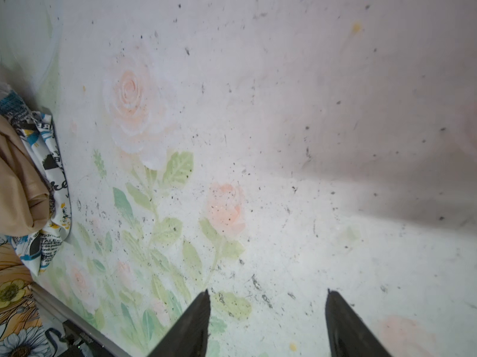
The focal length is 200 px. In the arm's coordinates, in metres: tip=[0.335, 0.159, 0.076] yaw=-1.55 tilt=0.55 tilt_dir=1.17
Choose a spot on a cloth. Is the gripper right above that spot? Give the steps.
Cloth: at (36, 247)
Going straight down, the gripper lands at: (307, 240)
Error right in the image ≈ -0.406 m
Error up in the image ≈ -0.086 m
Image right, in the arm's axes = (cos(yaw), sin(yaw)) = (cos(-1.55), sin(-1.55)) = (0.021, -1.000)
Image up, in the arm's axes = (-sin(yaw), cos(yaw)) = (1.000, 0.021)
Move = error right · image right + error up · image up = -0.406 · (0.021, -1.000) + (-0.086) · (1.000, 0.021) = (-0.095, 0.404) m
Target = tip + move = (0.335, 0.159) + (-0.095, 0.404) = (0.240, 0.563) m
Distance to move = √((-0.095)² + 0.404²) = 0.415 m
Lined up (within 0.02 m)? 0.415 ≥ 0.02, so no
